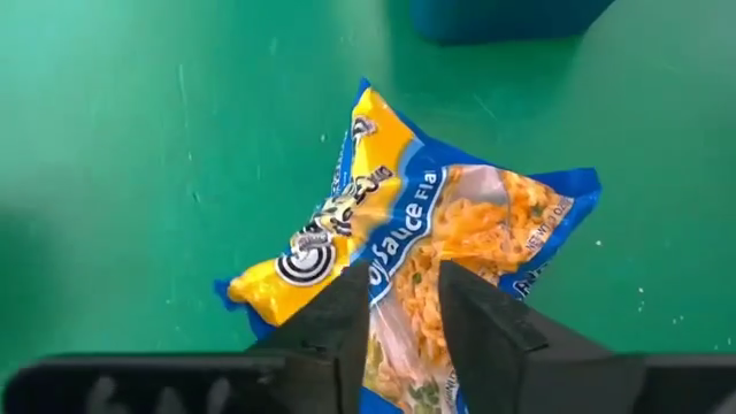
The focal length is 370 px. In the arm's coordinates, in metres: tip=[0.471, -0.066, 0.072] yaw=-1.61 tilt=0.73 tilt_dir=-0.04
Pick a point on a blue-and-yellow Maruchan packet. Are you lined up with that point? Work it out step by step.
Blue-and-yellow Maruchan packet: pixel (380, 219)
Where the gripper would land, going straight down: (399, 292)
Offset right in the picture ≈ -0.007 m
Offset up in the picture ≈ 0.028 m
Picture right, in the arm's axes = (cos(yaw), sin(yaw)) = (cos(-1.61), sin(-1.61)) = (-0.039, -0.999)
Picture up, in the arm's axes = (-sin(yaw), cos(yaw)) = (0.999, -0.039)
Move = offset right × picture right + offset up × picture up = -0.007 × (-0.039, -0.999) + 0.028 × (0.999, -0.039) = (0.028, 0.006) m
New position = tip + move = (0.471, -0.066) + (0.028, 0.006) = (0.499, -0.060) m
Length of the move = √(0.028² + 0.006²) = 0.029 m
Lined up (within 0.02 m)? 0.029 ≥ 0.02, so no
